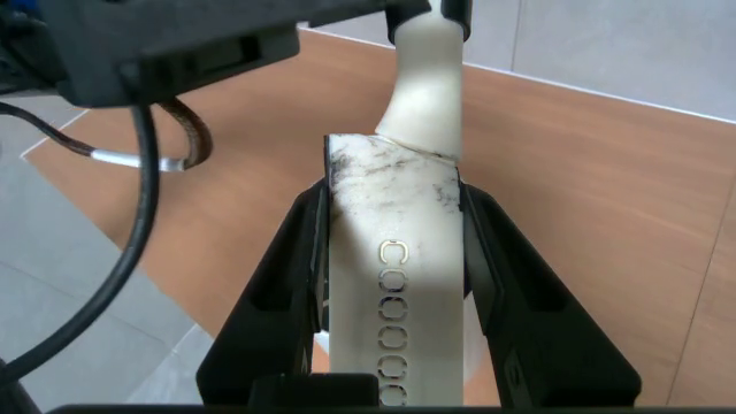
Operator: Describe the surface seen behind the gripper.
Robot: It is a brown surface with thin seams, with grey tile-like areas beside it.
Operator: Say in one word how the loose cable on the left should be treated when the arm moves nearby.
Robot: Carefully
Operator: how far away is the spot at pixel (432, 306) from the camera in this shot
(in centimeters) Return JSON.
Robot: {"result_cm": 11.5}
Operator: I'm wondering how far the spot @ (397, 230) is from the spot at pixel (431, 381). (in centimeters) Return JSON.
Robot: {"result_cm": 4.7}
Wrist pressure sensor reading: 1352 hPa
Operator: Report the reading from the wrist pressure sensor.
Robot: The wrist pressure sensor reads 1352 hPa.
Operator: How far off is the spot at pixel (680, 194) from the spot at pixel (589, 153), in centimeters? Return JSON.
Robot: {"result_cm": 11.4}
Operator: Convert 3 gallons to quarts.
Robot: 12 quarts
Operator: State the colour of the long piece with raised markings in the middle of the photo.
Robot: The long piece is cream or off-white.
